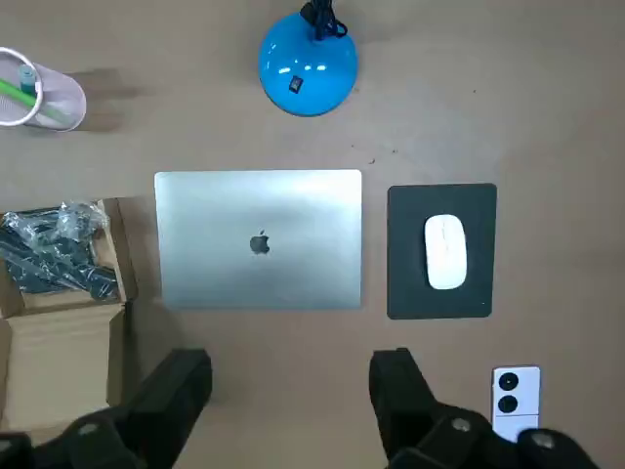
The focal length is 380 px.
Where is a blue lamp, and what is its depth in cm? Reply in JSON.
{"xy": [307, 58], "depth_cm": 52.5}
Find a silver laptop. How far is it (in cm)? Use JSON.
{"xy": [252, 239], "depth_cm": 56.8}
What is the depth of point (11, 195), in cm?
56.6
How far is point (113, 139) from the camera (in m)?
0.552
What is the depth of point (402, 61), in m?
0.532
